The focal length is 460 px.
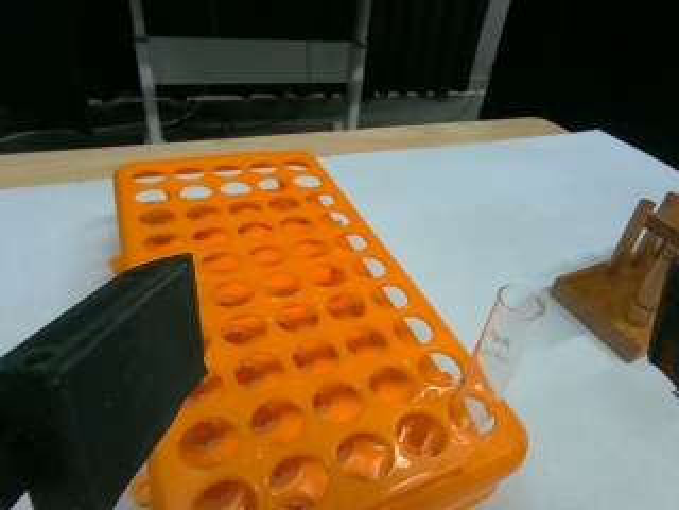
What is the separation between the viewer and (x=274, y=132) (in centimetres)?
194.5

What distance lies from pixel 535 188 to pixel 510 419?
12.54 inches

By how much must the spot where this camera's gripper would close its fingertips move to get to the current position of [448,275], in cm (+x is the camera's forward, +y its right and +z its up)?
(19.9, 5.5, -0.6)

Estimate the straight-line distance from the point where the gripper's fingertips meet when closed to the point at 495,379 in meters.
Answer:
0.065

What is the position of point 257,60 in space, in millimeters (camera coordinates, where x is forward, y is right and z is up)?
(1681, -289, 696)

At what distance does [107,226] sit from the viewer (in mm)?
319

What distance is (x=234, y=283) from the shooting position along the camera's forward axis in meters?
0.214

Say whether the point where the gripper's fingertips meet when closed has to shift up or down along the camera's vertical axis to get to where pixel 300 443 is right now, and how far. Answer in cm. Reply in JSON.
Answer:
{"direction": "down", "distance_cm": 5.4}

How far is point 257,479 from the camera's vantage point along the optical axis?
0.469ft

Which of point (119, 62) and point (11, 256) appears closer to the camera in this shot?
point (11, 256)

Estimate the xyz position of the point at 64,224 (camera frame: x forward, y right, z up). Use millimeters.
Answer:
(316, -178, 20)

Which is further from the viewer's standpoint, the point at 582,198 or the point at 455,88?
the point at 455,88

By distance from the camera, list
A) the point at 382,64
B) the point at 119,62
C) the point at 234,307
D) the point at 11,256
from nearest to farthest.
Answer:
the point at 234,307
the point at 11,256
the point at 119,62
the point at 382,64

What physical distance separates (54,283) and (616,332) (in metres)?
0.327

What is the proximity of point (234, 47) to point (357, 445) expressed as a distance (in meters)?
1.699

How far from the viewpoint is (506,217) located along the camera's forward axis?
38.0 cm

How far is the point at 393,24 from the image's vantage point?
2.211 m

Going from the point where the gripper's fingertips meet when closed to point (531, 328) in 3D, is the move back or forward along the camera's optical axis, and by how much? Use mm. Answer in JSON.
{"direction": "forward", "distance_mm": 25}

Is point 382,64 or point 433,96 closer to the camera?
point 382,64

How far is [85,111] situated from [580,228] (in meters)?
1.540

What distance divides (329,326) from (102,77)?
6.945 ft

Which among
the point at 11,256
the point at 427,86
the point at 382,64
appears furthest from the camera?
the point at 427,86

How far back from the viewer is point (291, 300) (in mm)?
209

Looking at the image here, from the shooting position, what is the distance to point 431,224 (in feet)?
1.182

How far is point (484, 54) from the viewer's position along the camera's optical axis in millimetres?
2600

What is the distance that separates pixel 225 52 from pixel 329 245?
1.588 m

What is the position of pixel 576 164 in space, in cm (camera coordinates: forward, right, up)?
(48.9, 26.3, 10.0)
